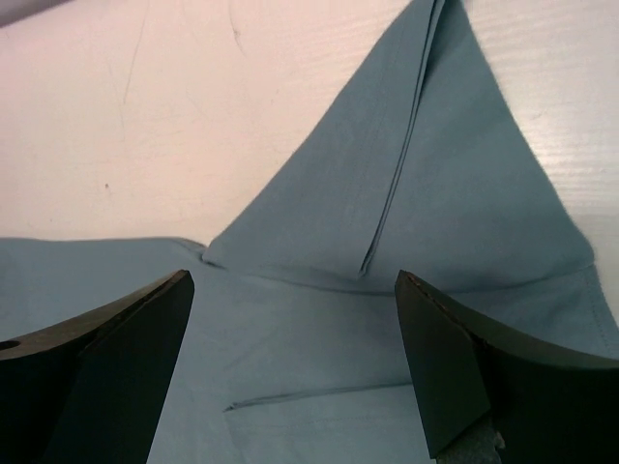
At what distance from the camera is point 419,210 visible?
0.728 ft

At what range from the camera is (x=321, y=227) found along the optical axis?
24.8 centimetres

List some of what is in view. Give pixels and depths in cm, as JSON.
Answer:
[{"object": "sleeve", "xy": [416, 193], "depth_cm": 22.2}]

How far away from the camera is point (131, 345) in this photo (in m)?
0.098

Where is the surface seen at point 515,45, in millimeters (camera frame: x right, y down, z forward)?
(107, -100, 195)

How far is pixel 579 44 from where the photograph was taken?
0.183m

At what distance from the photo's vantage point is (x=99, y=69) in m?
0.324

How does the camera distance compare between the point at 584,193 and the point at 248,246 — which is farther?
the point at 248,246

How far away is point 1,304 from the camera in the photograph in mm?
414

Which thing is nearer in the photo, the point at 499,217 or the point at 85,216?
the point at 499,217

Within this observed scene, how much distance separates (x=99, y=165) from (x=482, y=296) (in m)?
0.323

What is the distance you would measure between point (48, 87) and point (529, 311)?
0.435m

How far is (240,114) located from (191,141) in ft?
0.154

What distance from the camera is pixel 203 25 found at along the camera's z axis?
275 mm

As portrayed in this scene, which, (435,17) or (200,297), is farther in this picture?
(200,297)

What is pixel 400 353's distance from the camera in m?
0.231

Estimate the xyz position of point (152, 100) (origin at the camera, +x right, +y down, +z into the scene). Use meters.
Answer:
(-0.126, -0.110, 0.301)

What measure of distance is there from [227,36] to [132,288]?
0.218 m
